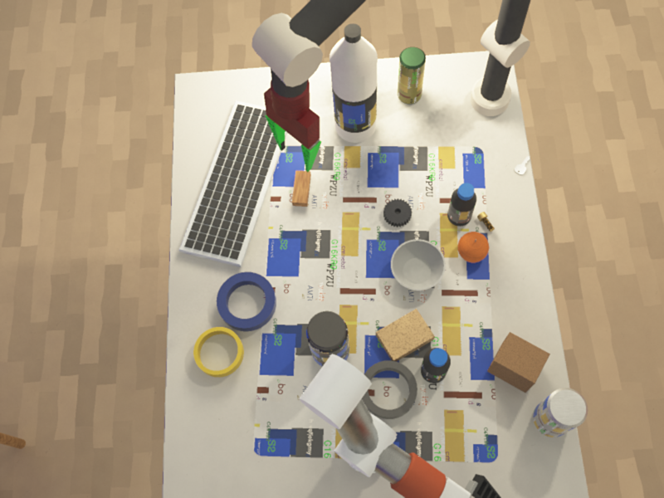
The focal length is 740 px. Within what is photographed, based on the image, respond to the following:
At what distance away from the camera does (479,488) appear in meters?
1.162

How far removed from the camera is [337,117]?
4.918 ft

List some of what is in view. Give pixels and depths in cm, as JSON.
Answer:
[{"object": "keyboard", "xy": [234, 188], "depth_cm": 151.1}, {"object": "can", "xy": [560, 412], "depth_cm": 121.3}, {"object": "bottle", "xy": [354, 85], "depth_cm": 136.3}, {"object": "gear", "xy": [397, 217], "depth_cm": 147.0}]

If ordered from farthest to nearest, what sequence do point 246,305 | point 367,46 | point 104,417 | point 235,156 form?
1. point 104,417
2. point 235,156
3. point 246,305
4. point 367,46

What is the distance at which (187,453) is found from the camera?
1337mm

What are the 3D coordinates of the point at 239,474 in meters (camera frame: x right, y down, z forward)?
(-0.165, 0.402, 1.319)

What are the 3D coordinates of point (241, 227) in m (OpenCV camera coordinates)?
(-0.182, -0.044, 1.479)

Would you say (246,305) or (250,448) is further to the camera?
(246,305)

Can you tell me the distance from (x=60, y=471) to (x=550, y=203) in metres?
1.697

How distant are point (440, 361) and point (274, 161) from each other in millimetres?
552

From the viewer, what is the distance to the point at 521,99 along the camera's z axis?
2520 mm

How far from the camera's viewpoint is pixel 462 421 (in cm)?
133.4

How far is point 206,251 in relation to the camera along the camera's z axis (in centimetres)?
146.4

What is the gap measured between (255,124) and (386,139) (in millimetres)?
279

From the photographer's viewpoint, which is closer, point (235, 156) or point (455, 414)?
point (455, 414)

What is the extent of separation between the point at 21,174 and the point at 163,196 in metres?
0.502

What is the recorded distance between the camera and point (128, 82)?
262.1 centimetres

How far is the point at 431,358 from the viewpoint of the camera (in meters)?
1.268
